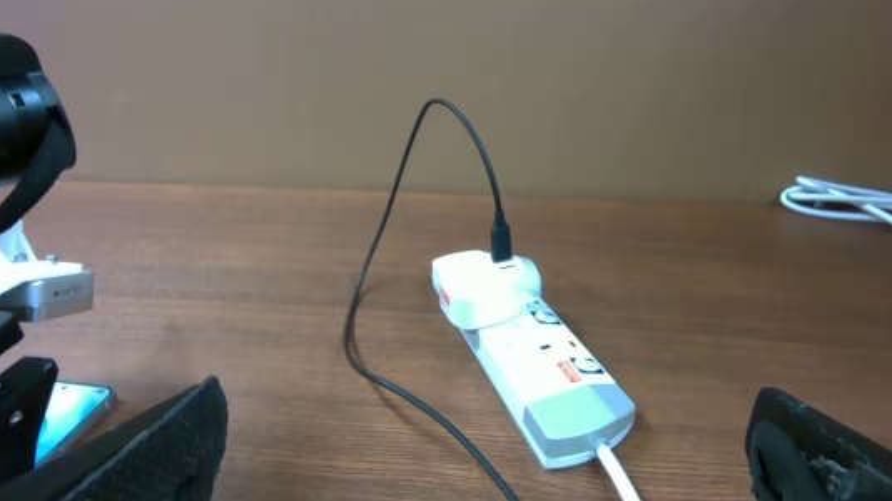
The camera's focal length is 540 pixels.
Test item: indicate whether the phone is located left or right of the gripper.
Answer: left
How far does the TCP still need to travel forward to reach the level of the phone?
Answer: approx. 17.5 cm
